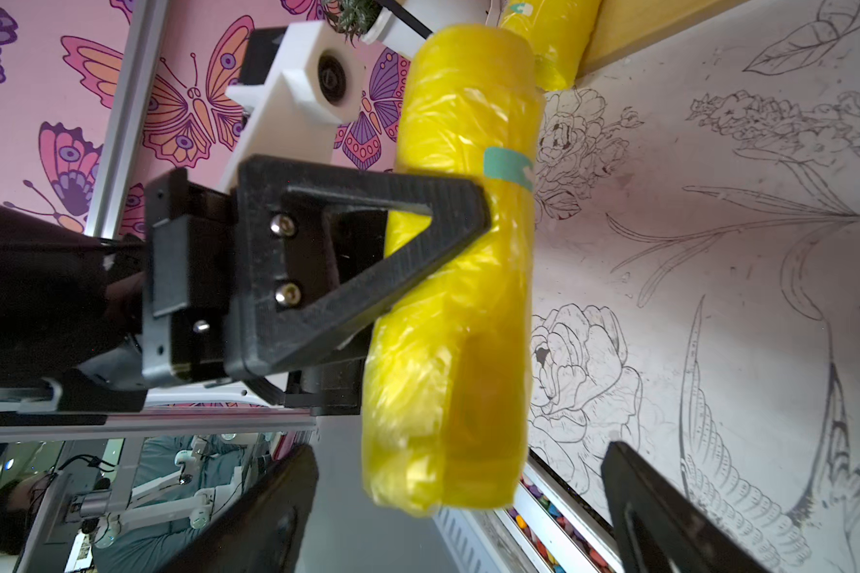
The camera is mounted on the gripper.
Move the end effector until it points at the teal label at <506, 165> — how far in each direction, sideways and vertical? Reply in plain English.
1.4 cm right and 7.1 cm up to line up with the teal label at <506, 165>.

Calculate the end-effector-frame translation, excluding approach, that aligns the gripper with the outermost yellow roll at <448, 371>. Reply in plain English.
Approximately 0.3 cm left and 2.6 cm up.

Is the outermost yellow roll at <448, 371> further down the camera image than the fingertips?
No.

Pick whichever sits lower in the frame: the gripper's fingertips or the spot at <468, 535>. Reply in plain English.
The spot at <468, 535> is lower in the frame.

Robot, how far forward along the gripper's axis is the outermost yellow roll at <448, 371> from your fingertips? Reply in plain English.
The outermost yellow roll at <448, 371>: 0.7 cm.

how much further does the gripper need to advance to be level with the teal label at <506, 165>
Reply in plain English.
Roughly 4.2 cm.

